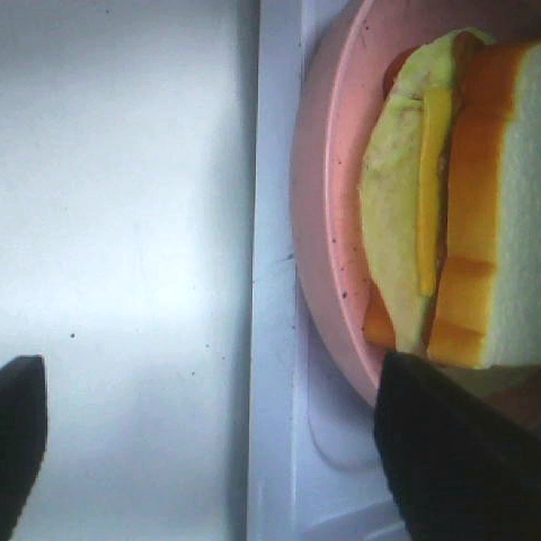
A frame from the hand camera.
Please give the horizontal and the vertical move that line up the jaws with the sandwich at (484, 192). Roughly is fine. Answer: 109 mm right, 13 mm up
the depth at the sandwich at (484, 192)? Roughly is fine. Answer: 223 mm
